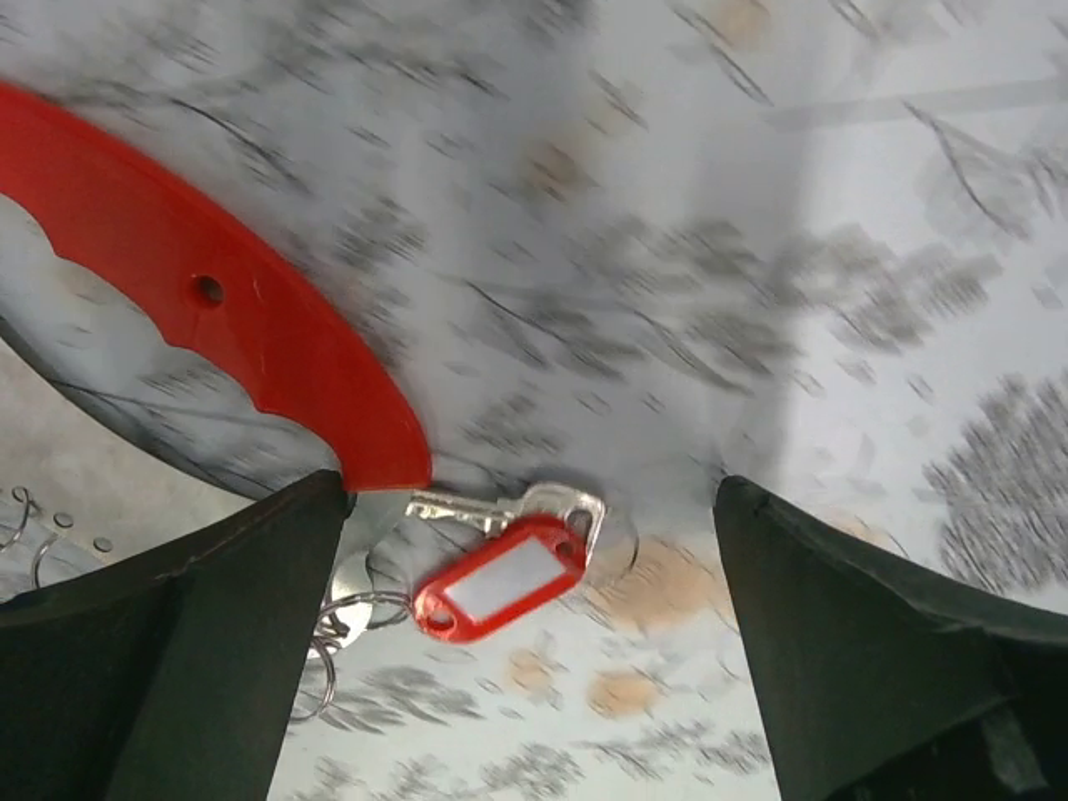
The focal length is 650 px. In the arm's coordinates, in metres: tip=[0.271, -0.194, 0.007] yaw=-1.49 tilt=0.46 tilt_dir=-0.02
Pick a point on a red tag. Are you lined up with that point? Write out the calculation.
Red tag: pixel (524, 568)
Where the gripper would land: (521, 487)
Gap right in the picture ≈ 0.001 m
Gap up in the picture ≈ -0.021 m
Picture right, in the arm's axes = (cos(yaw), sin(yaw)) = (cos(-1.49), sin(-1.49)) = (0.081, -0.997)
Picture up, in the arm's axes = (-sin(yaw), cos(yaw)) = (0.997, 0.081)
Move = gap right · picture right + gap up · picture up = 0.001 · (0.081, -0.997) + (-0.021) · (0.997, 0.081) = (-0.021, -0.003) m
Goal = tip + move = (0.271, -0.194) + (-0.021, -0.003) = (0.250, -0.197) m
Length of the move = √((-0.021)² + (-0.003)²) = 0.021 m
Lined up (within 0.02 m)? 0.021 ≥ 0.02, so no
